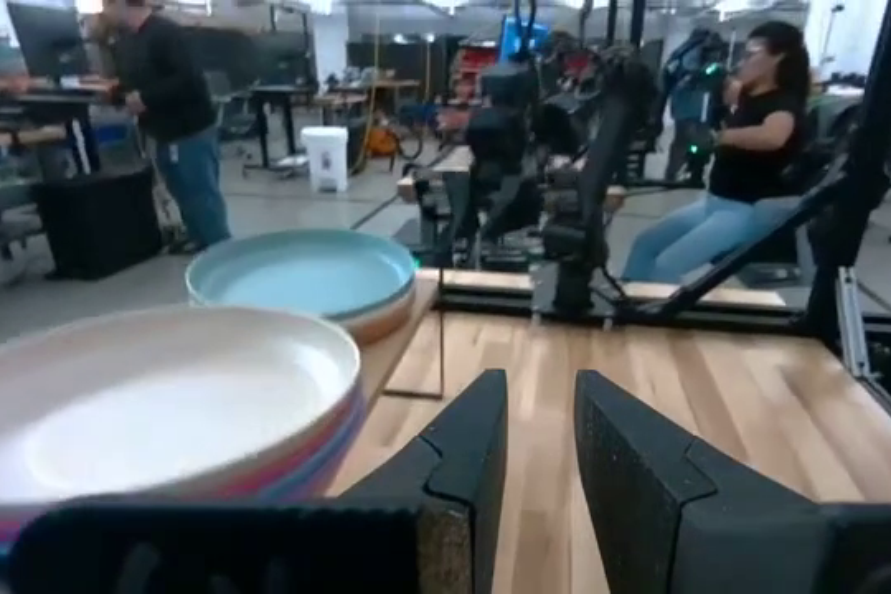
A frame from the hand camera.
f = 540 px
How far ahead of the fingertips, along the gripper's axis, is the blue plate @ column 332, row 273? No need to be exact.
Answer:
39 cm.
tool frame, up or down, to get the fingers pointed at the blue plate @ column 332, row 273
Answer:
Move down.
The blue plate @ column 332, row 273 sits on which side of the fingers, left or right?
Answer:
From what I can see, left.
